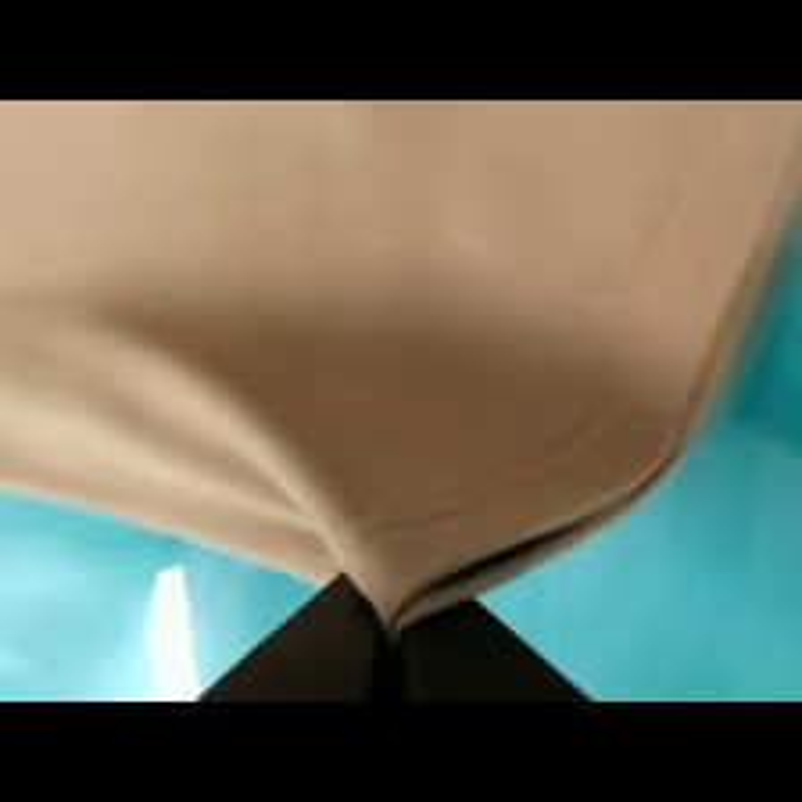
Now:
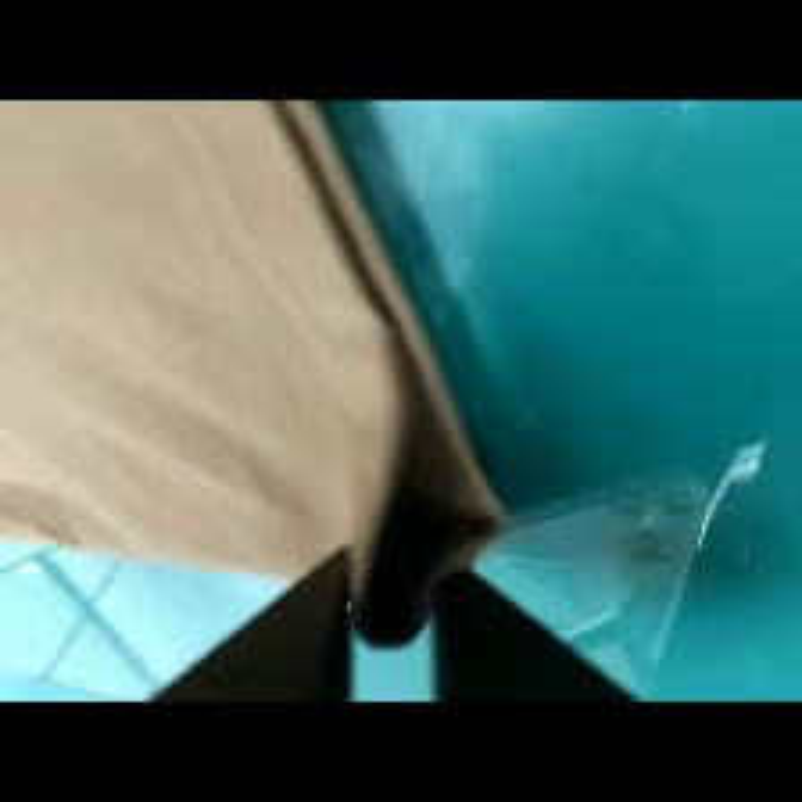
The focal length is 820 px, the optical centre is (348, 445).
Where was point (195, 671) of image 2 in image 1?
on the gripper
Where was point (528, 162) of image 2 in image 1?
out of view
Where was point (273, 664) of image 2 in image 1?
on the gripper
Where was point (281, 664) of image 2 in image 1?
on the gripper
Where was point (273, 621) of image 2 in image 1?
on the gripper
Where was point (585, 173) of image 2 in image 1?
out of view
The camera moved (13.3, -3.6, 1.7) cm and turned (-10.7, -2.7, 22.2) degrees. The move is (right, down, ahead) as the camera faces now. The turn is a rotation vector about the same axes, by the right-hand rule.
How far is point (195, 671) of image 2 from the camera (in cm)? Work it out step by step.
Same point in image 1: it moves with the camera, so can't triangulate
Estimated depth ≈ 11.2 cm
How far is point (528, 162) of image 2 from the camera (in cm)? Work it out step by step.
Same point in image 1: out of view, so can't triangulate
Estimated depth ≈ 12.4 cm
